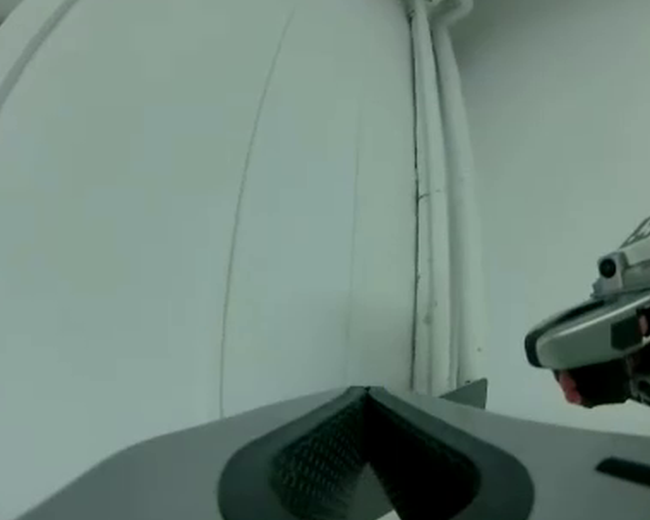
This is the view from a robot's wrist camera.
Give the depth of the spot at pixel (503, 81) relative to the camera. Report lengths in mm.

885 millimeters from the camera.

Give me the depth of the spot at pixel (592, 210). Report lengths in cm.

That's 58 centimeters.

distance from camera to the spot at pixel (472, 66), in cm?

That's 102 centimeters.

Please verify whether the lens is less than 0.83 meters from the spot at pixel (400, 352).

Yes

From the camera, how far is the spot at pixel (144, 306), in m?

Maybe 0.37 meters.

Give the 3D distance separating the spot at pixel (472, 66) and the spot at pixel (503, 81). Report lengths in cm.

My estimate is 23 centimeters.

